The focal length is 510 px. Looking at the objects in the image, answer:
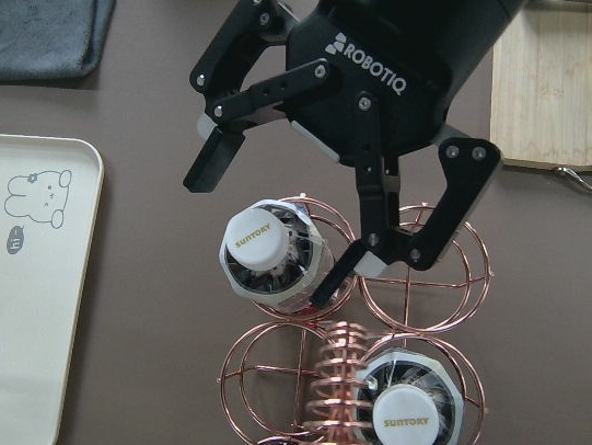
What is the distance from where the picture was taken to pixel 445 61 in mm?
181

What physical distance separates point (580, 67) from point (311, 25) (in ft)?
1.333

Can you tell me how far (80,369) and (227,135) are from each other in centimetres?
32.5

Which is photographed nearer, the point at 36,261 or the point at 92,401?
the point at 92,401

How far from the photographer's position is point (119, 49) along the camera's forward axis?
1.759 feet

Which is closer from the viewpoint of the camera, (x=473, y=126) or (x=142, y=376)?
(x=142, y=376)

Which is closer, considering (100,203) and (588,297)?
(588,297)

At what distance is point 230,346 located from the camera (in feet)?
1.502

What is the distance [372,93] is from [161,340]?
1.138ft

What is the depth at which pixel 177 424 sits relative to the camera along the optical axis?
1.455ft

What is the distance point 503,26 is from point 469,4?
0.019 m

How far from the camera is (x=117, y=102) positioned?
1.711ft

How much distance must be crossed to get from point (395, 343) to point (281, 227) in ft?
0.726

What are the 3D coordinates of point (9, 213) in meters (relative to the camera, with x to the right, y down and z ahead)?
(-0.280, -0.009, 0.495)

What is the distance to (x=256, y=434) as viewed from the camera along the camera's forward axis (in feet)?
1.440

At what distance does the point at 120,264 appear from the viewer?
0.480 metres

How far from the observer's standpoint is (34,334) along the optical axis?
1.528 feet

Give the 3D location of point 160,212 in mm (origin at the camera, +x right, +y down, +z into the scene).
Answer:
(-131, -10, 491)

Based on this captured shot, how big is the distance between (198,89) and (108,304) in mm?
307

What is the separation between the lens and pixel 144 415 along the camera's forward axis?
446mm

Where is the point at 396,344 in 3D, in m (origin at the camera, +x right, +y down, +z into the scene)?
(0.089, 0.108, 0.450)
